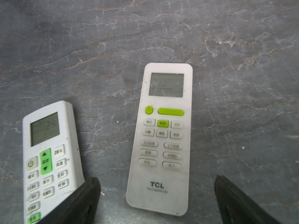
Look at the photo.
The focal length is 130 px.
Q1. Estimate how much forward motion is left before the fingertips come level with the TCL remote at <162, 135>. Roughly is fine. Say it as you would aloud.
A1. four centimetres

